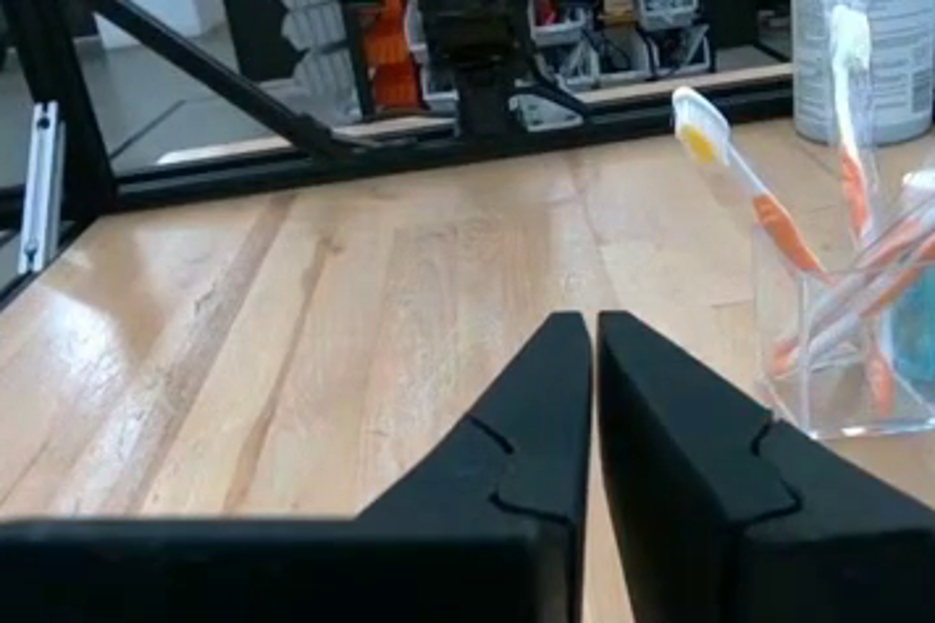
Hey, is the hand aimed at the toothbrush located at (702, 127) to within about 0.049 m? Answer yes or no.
no
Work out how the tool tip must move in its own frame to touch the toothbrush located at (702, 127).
0.057 m right, then 0.025 m down, then 0.191 m forward
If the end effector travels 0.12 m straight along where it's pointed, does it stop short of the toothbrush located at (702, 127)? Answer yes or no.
yes
